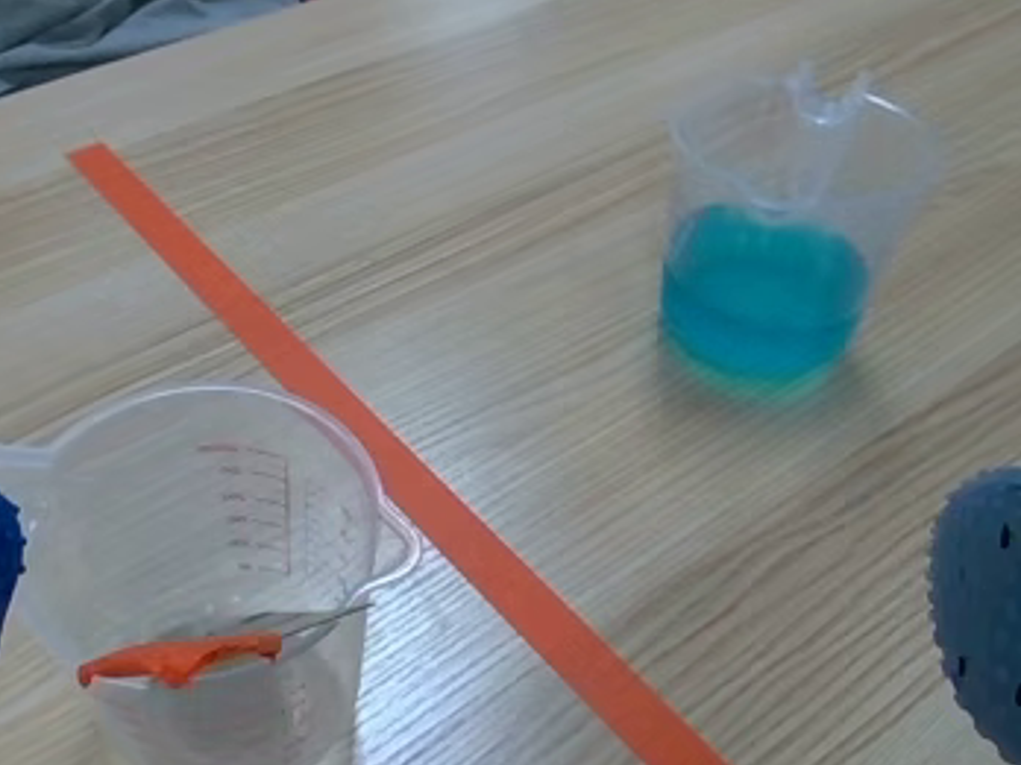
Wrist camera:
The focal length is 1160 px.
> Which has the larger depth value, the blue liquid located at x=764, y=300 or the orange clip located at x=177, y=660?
Measured from the camera, the farther of the blue liquid located at x=764, y=300 and the orange clip located at x=177, y=660 is the blue liquid.
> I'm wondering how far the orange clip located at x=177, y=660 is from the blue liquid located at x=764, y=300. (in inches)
The distance from the blue liquid located at x=764, y=300 to the orange clip located at x=177, y=660 is 10.2 inches.
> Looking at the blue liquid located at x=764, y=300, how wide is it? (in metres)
The width of the blue liquid located at x=764, y=300 is 0.074 metres.
